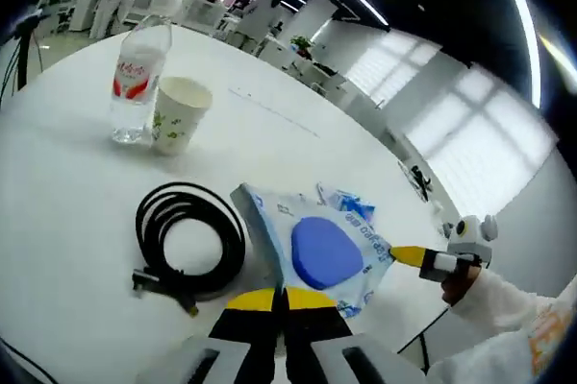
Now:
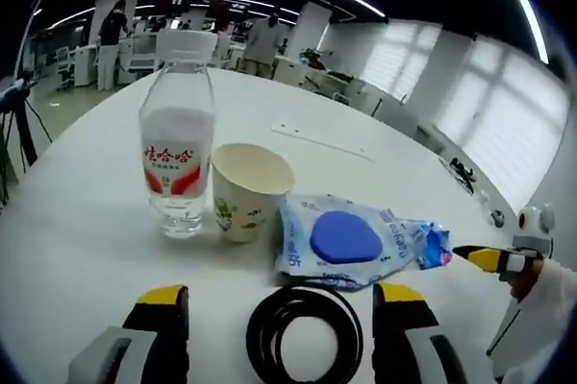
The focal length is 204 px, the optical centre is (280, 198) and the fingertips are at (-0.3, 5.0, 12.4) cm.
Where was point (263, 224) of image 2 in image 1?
[183, 137]
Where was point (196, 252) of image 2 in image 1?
[131, 154]
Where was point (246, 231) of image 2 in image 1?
[170, 141]
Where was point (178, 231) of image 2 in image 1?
[122, 136]
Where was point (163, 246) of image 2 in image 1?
[108, 147]
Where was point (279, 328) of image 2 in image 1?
[169, 220]
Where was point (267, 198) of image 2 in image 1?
[187, 109]
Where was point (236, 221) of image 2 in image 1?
[163, 129]
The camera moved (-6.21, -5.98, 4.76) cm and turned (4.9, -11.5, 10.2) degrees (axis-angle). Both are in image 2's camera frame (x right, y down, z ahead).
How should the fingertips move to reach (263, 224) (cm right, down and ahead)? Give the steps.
Match in image 1: (183, 137)
Lens distortion: too large to triangulate
Estimated depth ≈ 19.1 cm
Right of the camera = (x − centre x) × depth / focal length = (263 − 280) × 19.1 / 204 = -1.6 cm
Down from the camera = (y − centre y) × depth / focal length = (224 − 198) × 19.1 / 204 = 2.4 cm
Offset = (right, down, depth) − fingertips = (-1.6, 2.4, 19.1) − (-0.3, 5.0, 12.4) = (-1.3, -2.6, 6.7) cm
Between the fingers? no
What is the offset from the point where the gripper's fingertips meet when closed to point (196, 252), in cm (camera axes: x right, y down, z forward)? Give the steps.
Match in image 1: (131, 154)
Lens distortion: too large to triangulate
Estimated depth ≈ 18.3 cm
Right of the camera ≈ -8.2 cm
Down from the camera ≈ 5.3 cm
Offset = (right, down, depth) − fingertips = (-8.2, 5.3, 18.3) − (-0.3, 5.0, 12.4) = (-7.9, 0.3, 5.9) cm
Between the fingers? no
